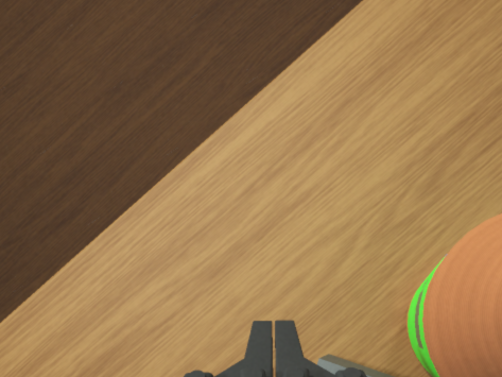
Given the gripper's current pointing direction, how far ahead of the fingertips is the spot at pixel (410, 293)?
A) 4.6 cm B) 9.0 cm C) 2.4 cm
B
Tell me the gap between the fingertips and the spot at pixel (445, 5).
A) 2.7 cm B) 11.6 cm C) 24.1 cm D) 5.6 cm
C
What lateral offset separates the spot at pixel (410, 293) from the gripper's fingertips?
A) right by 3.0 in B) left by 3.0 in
A
